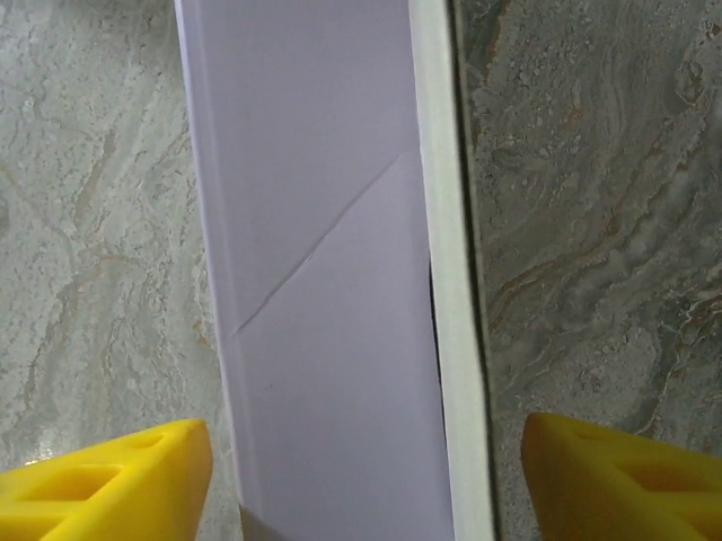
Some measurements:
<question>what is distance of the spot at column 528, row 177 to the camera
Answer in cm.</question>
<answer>22.4 centimeters</answer>
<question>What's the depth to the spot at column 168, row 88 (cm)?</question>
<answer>20.0 centimeters</answer>
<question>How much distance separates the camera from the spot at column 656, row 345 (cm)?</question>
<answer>24.0 centimeters</answer>
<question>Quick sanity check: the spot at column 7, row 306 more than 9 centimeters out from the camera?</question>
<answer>Yes</answer>
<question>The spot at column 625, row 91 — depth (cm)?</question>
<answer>22.8 centimeters</answer>
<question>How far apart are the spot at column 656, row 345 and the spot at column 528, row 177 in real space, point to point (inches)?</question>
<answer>4.7 inches</answer>
